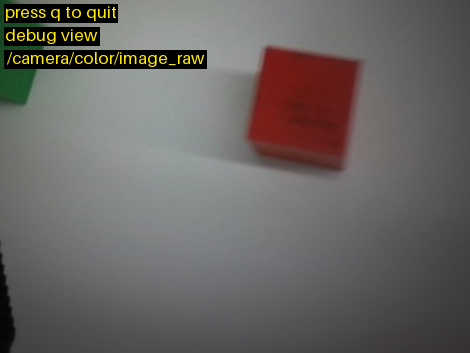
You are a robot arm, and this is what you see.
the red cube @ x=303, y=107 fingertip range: 0.201 m
